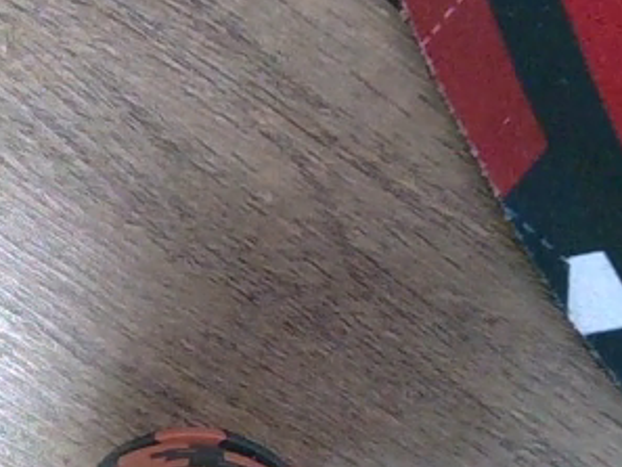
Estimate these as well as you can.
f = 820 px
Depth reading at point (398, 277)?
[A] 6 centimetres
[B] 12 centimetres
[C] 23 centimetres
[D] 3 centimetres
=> B
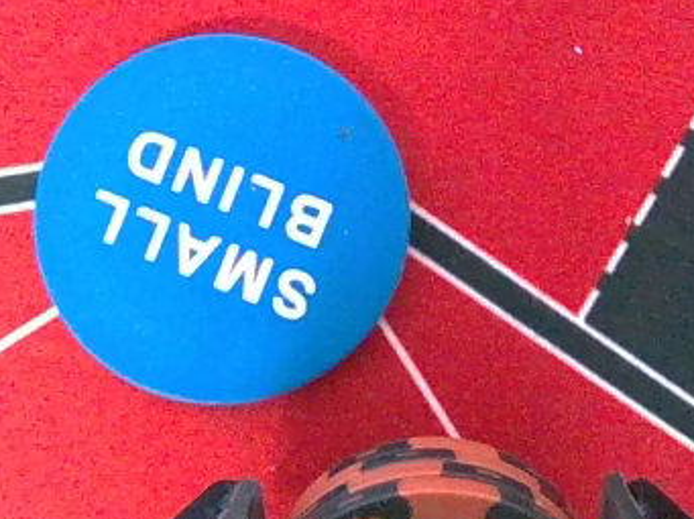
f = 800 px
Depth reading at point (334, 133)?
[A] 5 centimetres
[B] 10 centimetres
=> B
